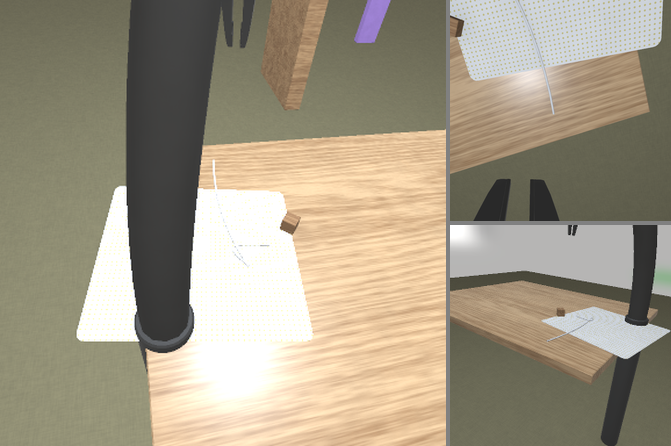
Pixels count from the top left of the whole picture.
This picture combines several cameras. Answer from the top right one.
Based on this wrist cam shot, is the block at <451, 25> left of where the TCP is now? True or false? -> true
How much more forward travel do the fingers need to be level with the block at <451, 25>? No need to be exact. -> about 0.27 meters
